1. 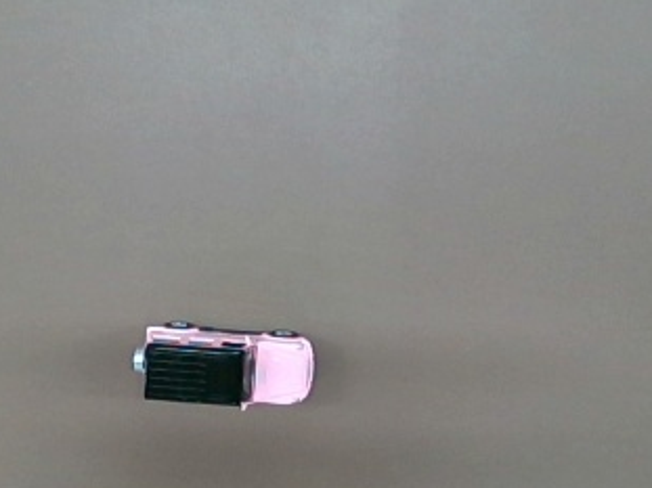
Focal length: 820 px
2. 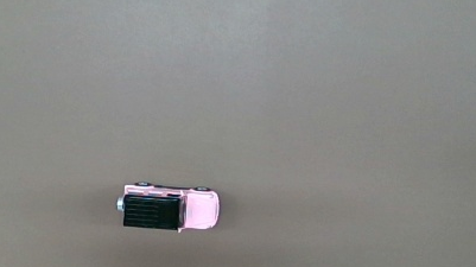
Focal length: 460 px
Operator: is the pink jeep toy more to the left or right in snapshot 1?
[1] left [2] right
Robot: 1
